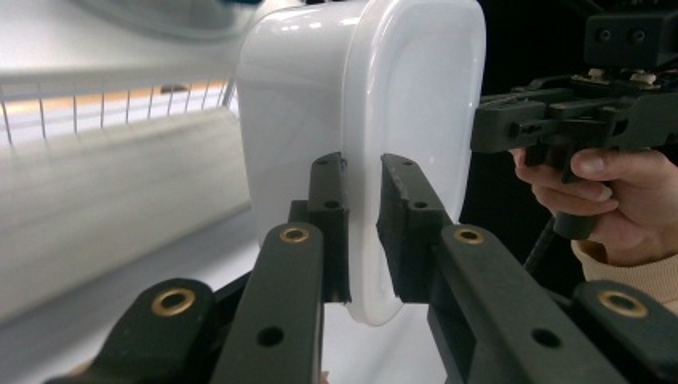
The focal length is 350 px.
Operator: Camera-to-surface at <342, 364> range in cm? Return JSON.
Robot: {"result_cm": 34.2}
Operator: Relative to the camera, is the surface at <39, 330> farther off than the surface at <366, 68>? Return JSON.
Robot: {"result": true}
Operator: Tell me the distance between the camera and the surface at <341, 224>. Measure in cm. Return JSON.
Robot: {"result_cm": 8.3}
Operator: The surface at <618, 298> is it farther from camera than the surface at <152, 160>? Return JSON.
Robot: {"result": false}
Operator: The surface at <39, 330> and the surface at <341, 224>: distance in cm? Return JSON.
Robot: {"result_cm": 28.8}
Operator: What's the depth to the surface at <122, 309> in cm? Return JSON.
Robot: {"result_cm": 28.3}
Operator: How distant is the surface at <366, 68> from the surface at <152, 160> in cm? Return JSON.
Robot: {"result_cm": 34.0}
